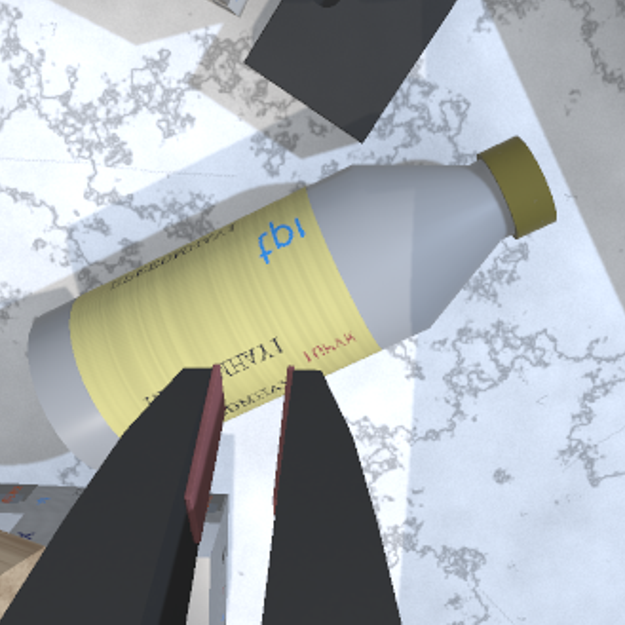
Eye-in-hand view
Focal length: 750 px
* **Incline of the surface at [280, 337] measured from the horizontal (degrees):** 10°
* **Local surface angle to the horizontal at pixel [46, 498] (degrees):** 90°
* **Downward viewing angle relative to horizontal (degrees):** 75°
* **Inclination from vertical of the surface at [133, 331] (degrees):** 60°
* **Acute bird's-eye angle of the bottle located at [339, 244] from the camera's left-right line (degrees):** 26°
